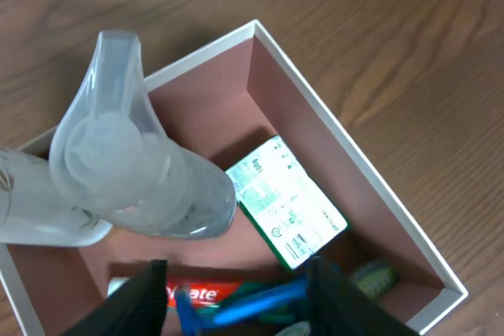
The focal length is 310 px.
Input: Which is closer to the gripper's fingertips, the container at pixel 357,156 or the red toothpaste tube at pixel 200,295? Reply in plain English.
Output: Of the container at pixel 357,156 and the red toothpaste tube at pixel 200,295, the one with less distance to the fingertips is the container.
Input: Give me the fingertip distance to the green-and-white soap packet at pixel 290,207. Reply in plain English.
Output: The separation between the fingertips and the green-and-white soap packet at pixel 290,207 measures 12.9 cm.
